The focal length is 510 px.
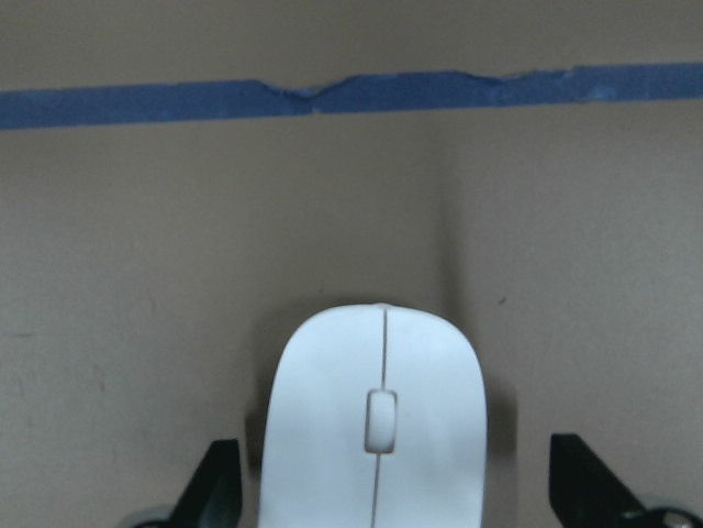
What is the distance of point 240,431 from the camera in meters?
0.149

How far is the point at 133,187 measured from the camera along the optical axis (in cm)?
13.8

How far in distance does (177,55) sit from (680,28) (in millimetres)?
137

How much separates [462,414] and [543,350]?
35mm

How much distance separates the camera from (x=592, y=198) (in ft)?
0.475

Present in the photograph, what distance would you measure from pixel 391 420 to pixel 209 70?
103 mm

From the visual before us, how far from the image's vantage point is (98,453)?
148 millimetres

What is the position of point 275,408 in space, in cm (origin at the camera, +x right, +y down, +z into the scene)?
(-2.0, 3.7, 12.9)

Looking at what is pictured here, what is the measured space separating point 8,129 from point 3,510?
11.0 centimetres

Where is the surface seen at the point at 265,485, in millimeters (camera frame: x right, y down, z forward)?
(-22, 56, 129)

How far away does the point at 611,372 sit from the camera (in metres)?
0.152

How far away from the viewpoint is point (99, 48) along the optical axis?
0.436ft

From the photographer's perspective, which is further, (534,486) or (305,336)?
(534,486)

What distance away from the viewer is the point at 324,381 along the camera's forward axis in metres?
0.131

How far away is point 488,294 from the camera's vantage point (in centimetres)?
14.7
